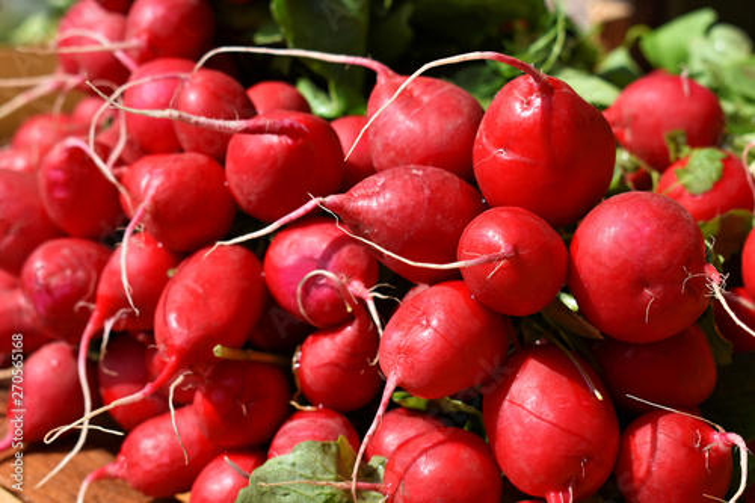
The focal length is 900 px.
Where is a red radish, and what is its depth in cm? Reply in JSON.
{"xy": [408, 114], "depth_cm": 22.8}
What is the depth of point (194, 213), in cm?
24.3
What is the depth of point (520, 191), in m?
0.21
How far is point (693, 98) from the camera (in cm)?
28.8
